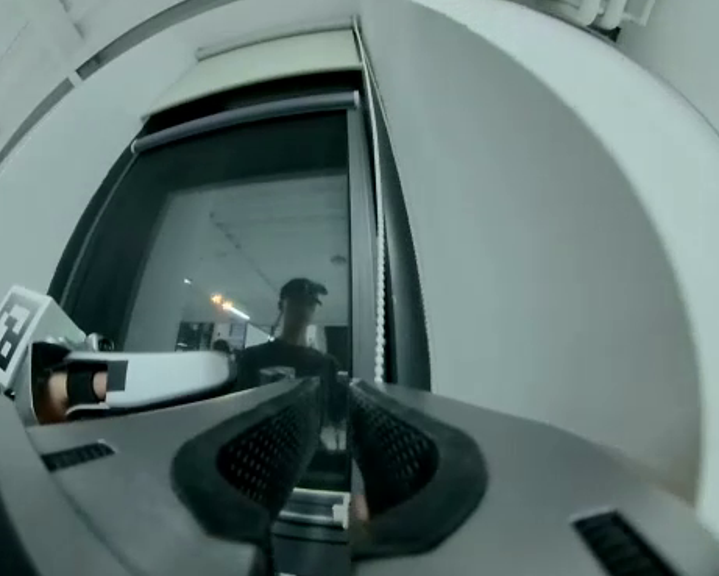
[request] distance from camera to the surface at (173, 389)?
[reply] Around 10.5 cm.
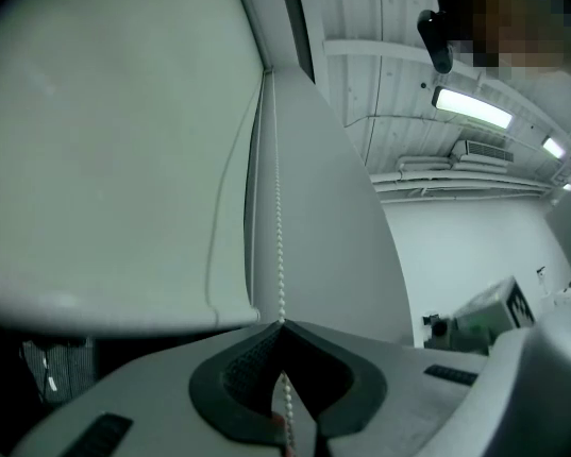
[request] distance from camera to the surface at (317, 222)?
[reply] Around 25.7 cm.
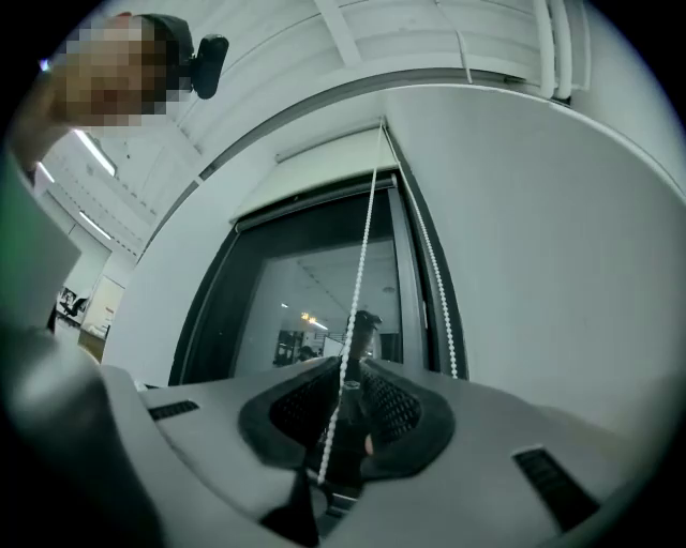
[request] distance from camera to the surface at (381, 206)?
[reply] Around 43.8 cm.
